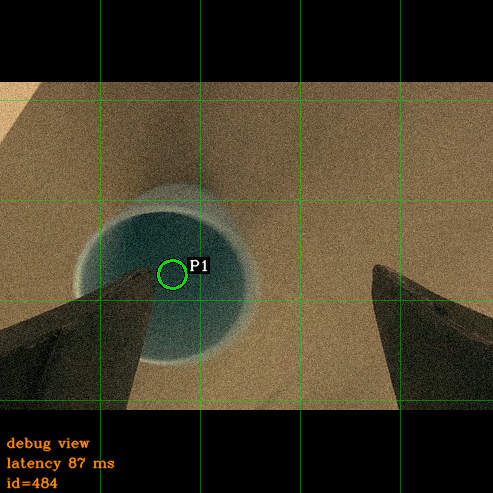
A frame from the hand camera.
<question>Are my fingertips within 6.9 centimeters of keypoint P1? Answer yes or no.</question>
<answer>no</answer>
